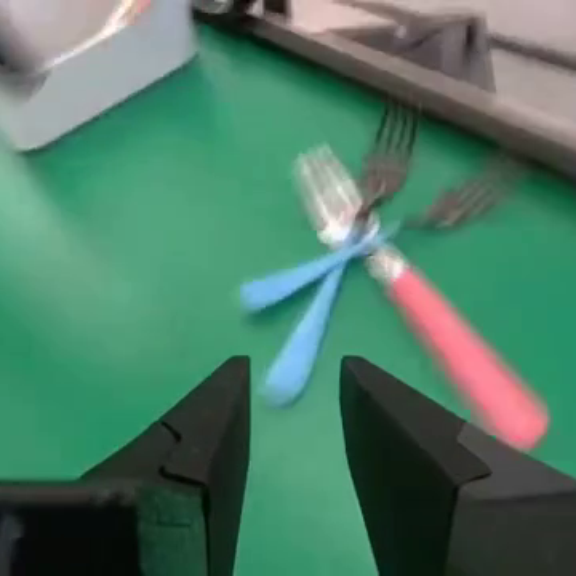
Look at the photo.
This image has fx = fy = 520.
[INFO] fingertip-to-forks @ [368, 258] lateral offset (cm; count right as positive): 6
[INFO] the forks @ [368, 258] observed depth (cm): 29
